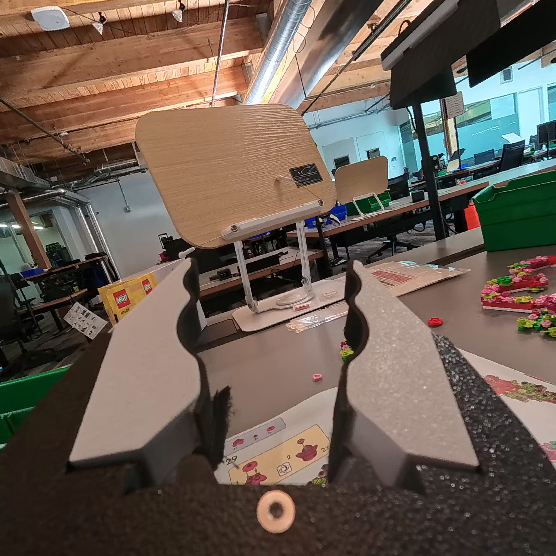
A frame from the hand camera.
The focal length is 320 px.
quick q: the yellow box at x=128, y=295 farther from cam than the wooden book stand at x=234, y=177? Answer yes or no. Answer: No
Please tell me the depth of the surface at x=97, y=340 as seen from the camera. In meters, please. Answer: 0.09 m
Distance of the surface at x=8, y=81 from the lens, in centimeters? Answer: 370 cm
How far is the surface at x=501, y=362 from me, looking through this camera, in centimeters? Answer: 27 cm
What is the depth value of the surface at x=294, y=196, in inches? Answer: 23 in
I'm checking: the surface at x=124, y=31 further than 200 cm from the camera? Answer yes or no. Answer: Yes
